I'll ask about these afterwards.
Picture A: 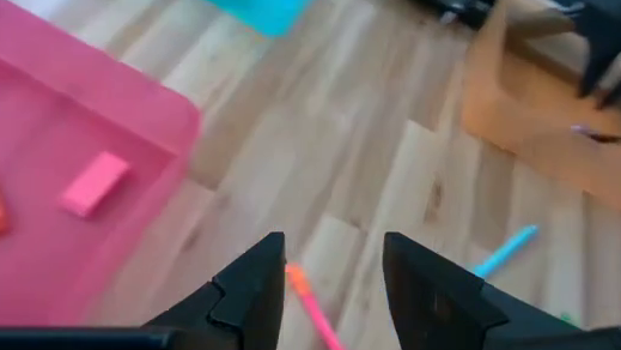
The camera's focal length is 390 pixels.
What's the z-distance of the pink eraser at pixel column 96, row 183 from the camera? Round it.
Around 28 cm.

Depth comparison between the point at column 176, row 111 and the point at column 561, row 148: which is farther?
The point at column 561, row 148 sits farther back.

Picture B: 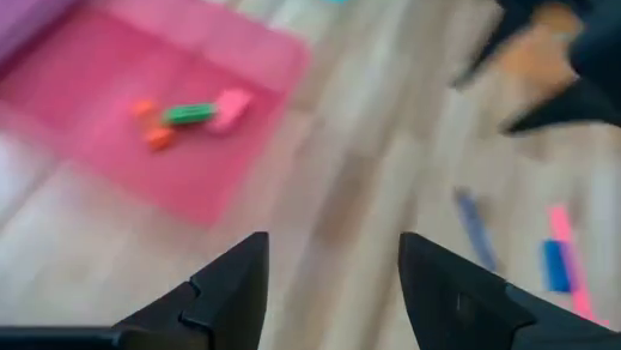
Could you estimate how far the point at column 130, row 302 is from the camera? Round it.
29 cm, roughly.

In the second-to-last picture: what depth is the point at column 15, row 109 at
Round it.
About 29 cm from the camera.

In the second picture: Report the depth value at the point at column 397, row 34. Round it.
It's about 50 cm away.

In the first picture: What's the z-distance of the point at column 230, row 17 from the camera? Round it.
The depth is 40 cm.

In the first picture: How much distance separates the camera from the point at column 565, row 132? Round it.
I'd estimate 38 cm.

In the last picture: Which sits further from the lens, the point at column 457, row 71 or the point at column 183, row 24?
The point at column 457, row 71.

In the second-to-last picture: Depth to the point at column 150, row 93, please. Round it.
Estimated at 28 cm.

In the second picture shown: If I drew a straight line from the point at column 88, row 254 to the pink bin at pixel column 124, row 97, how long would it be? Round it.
Best guess: 16 cm.

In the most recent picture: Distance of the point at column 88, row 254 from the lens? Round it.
It's 30 cm away.

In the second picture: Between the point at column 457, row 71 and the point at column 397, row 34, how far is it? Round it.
That's roughly 9 cm.

